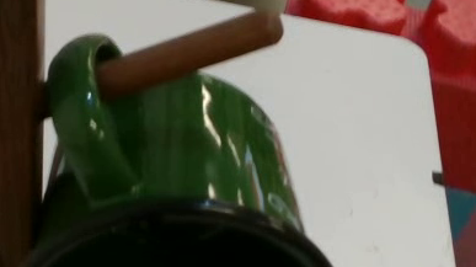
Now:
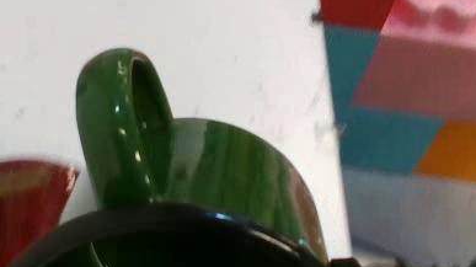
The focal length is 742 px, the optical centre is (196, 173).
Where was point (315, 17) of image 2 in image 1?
[437, 180]
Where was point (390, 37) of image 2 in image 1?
out of view
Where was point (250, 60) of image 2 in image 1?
[367, 218]
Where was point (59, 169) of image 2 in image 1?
out of view
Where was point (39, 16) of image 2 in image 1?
hidden
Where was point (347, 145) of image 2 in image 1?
out of view
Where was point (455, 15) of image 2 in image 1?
out of view
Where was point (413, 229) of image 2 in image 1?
out of view
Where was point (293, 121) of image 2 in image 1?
out of view
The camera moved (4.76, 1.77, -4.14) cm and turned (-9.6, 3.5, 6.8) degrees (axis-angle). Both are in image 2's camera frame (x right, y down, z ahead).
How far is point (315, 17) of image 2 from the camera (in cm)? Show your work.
In image 1: (437, 180)
Lens distortion: small
Without the rotation = (437, 180) rotated by (9.6, -3.5, -6.8) degrees = (383, 30)
Shift in x = 383 - 315 = 68 px
Pixels from centre = 383 - 196 = 187 px
Depth = (focal length * move right - pixels from centre * move ahead) / shift = (742 * 4.76 - 187 * (-4.14)) / 68 = (3531.92 - (-774.18)) / 68 = 4306.1 / 68 = 63.3 cm
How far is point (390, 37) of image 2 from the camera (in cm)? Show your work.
In image 1: out of view, so can't triangulate
Depth by eye ≈ 100.3 cm
